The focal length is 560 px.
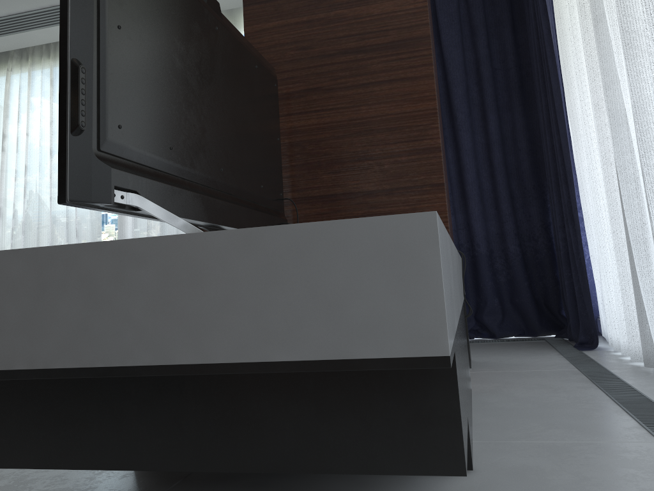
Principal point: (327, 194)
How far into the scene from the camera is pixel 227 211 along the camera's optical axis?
159 cm

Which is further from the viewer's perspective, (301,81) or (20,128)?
(20,128)

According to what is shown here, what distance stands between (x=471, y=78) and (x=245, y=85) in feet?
8.09

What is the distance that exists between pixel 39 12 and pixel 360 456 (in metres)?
4.37

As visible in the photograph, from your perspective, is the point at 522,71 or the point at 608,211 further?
the point at 522,71

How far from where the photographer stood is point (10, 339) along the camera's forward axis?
2.90 feet

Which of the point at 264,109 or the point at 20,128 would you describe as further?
the point at 20,128

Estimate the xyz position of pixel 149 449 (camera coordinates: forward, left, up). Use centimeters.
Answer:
(99, 31, -44)

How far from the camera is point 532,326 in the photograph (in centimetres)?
354

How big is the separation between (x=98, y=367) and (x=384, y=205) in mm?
1498

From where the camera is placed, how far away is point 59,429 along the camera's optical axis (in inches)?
40.8

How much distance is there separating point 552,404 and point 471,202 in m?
2.05

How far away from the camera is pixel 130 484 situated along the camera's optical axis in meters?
1.27

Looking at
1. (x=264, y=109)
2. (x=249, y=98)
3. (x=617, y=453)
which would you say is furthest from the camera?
(x=264, y=109)

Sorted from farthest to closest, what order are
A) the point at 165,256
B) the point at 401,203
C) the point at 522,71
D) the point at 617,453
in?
1. the point at 522,71
2. the point at 401,203
3. the point at 617,453
4. the point at 165,256

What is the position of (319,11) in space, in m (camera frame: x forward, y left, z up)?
(2.39, 0.03, 0.78)

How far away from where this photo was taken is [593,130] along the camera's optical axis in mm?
2760

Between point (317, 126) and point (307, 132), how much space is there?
46 millimetres

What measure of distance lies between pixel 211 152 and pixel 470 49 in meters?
2.88

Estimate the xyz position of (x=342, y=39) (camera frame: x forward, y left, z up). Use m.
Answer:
(2.35, -0.07, 0.65)

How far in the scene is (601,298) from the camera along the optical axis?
2.92 m

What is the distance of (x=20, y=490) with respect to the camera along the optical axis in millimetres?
1276

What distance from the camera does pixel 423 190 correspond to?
2.18 meters
